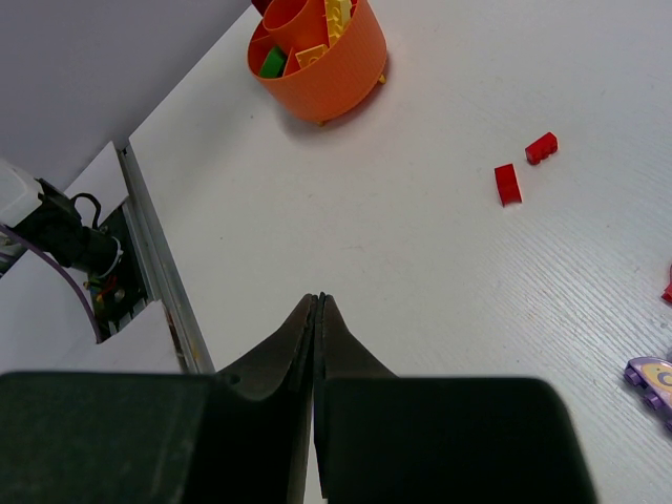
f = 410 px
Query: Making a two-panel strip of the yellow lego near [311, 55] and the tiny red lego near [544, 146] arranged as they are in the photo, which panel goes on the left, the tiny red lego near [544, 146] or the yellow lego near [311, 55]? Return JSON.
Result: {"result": "the yellow lego"}
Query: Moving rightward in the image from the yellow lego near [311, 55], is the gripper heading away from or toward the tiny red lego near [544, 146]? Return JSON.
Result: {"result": "toward"}
